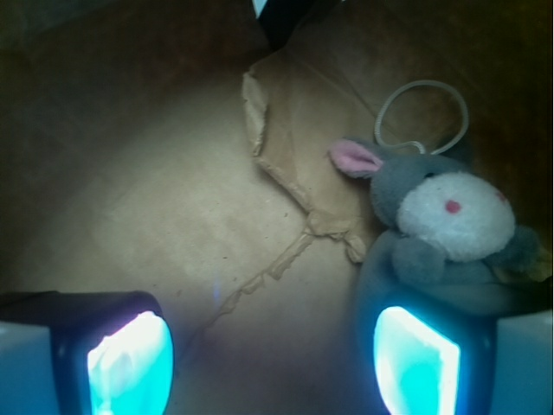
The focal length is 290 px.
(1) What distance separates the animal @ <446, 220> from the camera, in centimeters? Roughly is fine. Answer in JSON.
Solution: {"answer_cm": 7}
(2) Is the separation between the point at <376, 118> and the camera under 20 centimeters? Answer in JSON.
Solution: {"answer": true}
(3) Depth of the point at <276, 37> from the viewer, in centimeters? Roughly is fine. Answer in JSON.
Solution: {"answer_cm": 12}
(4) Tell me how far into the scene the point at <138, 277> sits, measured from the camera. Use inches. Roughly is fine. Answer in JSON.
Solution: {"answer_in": 4}
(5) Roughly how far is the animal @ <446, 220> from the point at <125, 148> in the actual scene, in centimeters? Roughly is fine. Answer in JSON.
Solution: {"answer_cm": 11}
